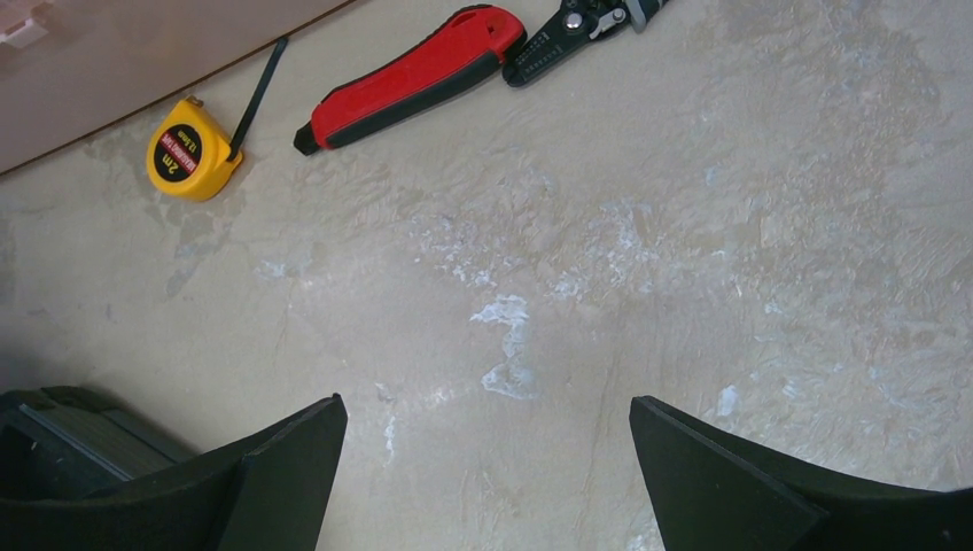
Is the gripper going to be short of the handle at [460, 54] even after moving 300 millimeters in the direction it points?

No.

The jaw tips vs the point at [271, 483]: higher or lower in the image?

Higher.

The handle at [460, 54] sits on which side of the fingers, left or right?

Left.

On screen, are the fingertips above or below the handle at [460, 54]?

Below.

